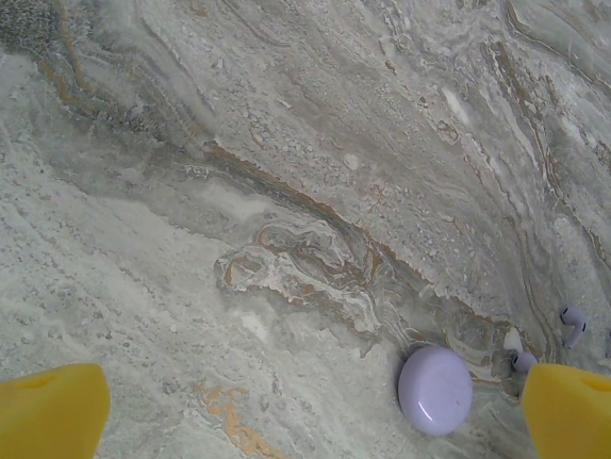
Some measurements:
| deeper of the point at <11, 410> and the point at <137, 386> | the point at <137, 386> |
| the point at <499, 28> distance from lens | 0.361 meters |
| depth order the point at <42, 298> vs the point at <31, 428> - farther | the point at <42, 298> |
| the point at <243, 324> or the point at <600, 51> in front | the point at <243, 324> |
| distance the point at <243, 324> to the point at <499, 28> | 0.337 meters |
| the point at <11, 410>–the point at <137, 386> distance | 0.125 meters |
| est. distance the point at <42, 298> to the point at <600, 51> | 0.554 meters |
